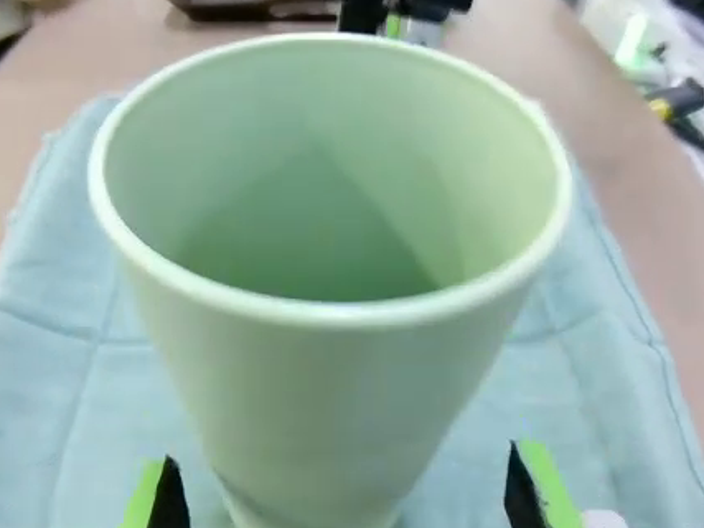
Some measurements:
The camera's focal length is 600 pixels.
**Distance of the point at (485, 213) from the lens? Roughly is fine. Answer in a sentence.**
Looking through the camera, the point at (485, 213) is about 13cm away.

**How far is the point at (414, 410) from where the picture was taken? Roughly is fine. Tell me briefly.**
Measured from the camera, the point at (414, 410) is 10cm away.

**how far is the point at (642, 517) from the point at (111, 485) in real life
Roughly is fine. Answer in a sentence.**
Going straight from the point at (111, 485) to the point at (642, 517) covers 21cm.

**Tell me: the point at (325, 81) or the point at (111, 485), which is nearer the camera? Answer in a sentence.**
From the camera's viewpoint, the closer of the point at (325, 81) and the point at (111, 485) is the point at (325, 81).

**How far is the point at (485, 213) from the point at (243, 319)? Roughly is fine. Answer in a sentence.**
Measured in 3D, the distance from the point at (485, 213) to the point at (243, 319) is 7cm.

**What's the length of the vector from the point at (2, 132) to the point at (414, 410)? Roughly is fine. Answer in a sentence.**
The point at (2, 132) and the point at (414, 410) sit about 41cm from each other.

